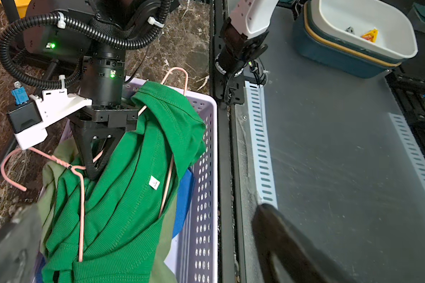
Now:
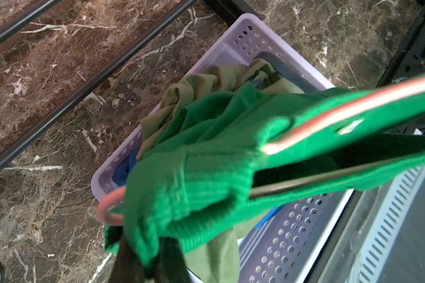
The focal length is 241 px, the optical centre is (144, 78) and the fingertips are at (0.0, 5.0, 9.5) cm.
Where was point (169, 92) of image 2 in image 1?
[47, 170]
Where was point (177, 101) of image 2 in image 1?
[53, 176]
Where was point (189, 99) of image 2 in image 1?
[63, 169]
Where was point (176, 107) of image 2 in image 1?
[56, 180]
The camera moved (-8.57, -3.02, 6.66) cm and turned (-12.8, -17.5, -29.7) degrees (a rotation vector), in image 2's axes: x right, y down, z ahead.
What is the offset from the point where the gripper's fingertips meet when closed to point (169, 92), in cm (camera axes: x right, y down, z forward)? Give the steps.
Same point in image 1: (47, 170)
Lens distortion: small
Without the rotation = (47, 170) rotated by (12.8, 17.5, 29.7) degrees = (109, 74)
Disparity in x = 109 - 169 = -60 px
Pixels from centre = 109 - 144 = -35 px
Depth = (focal length * move right - pixels from centre * move ahead) / disparity = (241 * (-8.57) - (-35) * 6.66) / (-60) = (-2065.37 - (-233.1)) / (-60) = -1832.27 / (-60) = 30.5 cm
Right of the camera = (x - centre x) * depth / focal length = (169 - 144) * 30.5 / 241 = 3.2 cm
Down from the camera = (y - centre y) * depth / focal length = (92 - 78) * 30.5 / 241 = 1.8 cm
Offset = (right, down, depth) - fingertips = (3.2, 1.8, 30.5) - (0.0, 5.0, 9.5) = (3.2, -3.2, 21.0) cm
Would closing now pinch that exact spot? no
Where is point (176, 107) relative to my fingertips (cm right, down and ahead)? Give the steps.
Same point in image 1: (56, 180)
Lens distortion: small
Without the rotation = (56, 180) rotated by (12.8, 17.5, 29.7) degrees = (112, 86)
Disparity in x = 112 - 176 = -64 px
Pixels from centre = 112 - 144 = -32 px
Depth = (focal length * move right - pixels from centre * move ahead) / disparity = (241 * (-8.57) - (-32) * 6.66) / (-64) = (-2065.37 - (-213.12)) / (-64) = -1852.25 / (-64) = 28.9 cm
Right of the camera ≈ 3.9 cm
Down from the camera ≈ 3.2 cm
Offset = (right, down, depth) - fingertips = (3.9, 3.2, 28.9) - (0.0, 5.0, 9.5) = (3.9, -1.8, 19.4) cm
Would closing now pinch that exact spot? no
